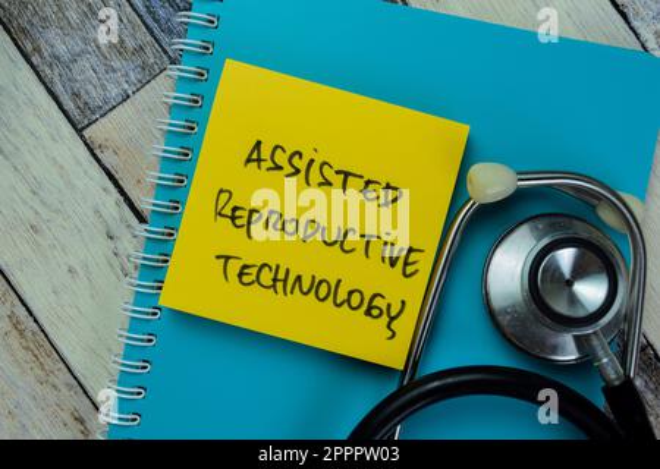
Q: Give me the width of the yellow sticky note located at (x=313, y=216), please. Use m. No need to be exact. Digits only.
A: 0.08
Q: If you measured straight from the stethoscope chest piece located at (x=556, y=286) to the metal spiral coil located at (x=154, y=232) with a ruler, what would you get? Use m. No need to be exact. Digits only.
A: 0.12
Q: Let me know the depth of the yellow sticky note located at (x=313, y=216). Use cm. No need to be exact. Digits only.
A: 32
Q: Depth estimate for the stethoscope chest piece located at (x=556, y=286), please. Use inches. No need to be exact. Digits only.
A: 12
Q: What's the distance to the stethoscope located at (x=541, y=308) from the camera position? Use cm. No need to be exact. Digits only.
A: 30
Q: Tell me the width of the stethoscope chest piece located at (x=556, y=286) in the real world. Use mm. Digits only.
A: 42
